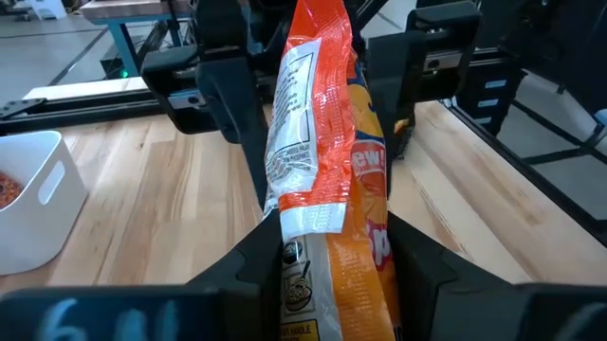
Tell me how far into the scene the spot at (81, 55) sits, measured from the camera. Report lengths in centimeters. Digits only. 328.6
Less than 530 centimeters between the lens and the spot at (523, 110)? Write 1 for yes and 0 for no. 1
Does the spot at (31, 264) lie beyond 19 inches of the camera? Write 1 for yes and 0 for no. 0
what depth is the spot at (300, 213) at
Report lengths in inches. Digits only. 3.0
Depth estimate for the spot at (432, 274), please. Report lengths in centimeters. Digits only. 6.5
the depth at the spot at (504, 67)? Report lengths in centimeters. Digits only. 60.9
